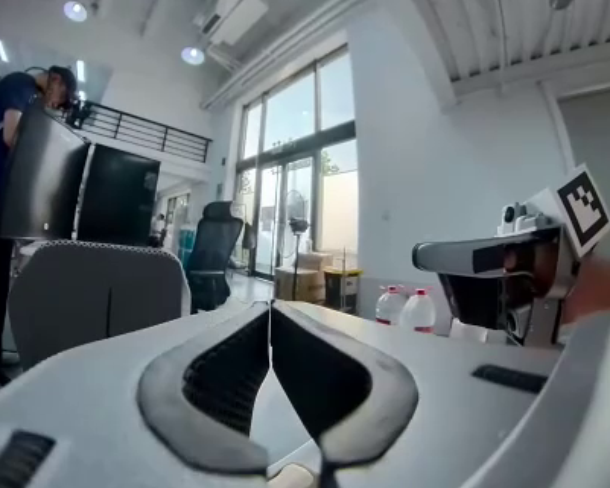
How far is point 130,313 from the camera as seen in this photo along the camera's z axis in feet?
1.313

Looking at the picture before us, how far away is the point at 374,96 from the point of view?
2717mm

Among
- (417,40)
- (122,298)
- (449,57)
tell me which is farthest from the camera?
(449,57)

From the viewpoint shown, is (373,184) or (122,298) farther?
(373,184)

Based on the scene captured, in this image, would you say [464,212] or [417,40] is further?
[464,212]

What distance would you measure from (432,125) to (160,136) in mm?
5871

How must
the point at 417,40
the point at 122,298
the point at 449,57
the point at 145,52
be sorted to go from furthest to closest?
the point at 145,52 → the point at 449,57 → the point at 417,40 → the point at 122,298

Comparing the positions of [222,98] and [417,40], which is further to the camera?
[222,98]

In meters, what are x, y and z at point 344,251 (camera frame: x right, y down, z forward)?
(0.500, 0.101, 2.997)

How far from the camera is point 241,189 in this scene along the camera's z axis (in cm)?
500.3

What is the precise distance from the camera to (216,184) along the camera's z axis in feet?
17.221

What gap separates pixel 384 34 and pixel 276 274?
3.804 m

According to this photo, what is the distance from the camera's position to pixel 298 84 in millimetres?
4022

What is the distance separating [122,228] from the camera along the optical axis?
87.3cm

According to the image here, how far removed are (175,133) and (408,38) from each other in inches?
228.85

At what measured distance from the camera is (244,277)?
14.692 feet

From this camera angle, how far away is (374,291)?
2.770 meters

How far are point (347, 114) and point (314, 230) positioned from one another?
1.944 meters

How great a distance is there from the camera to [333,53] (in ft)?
11.188

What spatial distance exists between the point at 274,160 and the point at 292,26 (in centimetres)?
272.0

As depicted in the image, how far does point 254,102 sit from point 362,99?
11.031ft

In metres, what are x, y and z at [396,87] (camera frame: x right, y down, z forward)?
(1.277, -1.942, 2.514)

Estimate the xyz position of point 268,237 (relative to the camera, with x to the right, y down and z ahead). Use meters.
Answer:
(-0.691, -0.106, 4.402)
